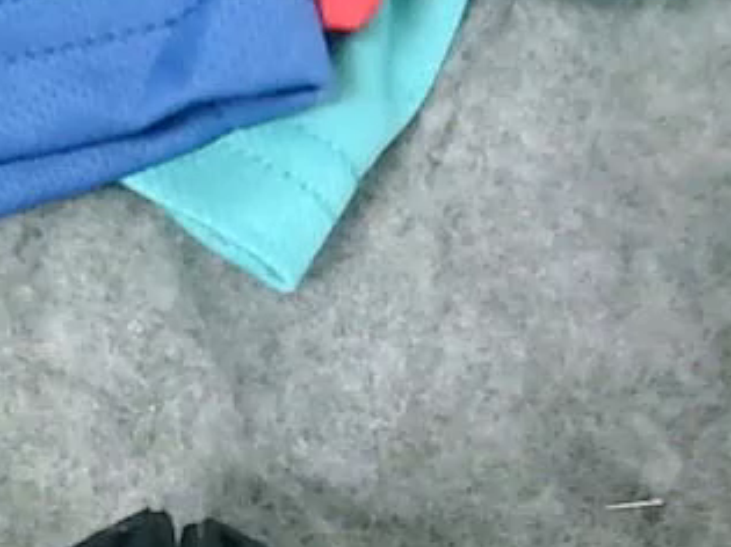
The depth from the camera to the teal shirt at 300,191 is 14.1 cm.
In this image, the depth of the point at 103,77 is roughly 13.9 cm.
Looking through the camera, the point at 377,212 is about 14.5 cm away.
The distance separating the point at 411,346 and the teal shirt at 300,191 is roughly 2.6 cm.
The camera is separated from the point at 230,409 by 13.6 cm.
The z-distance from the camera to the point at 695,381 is 14.8 cm.
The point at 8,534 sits 12.8 cm from the camera.
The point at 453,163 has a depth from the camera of 14.8 cm.
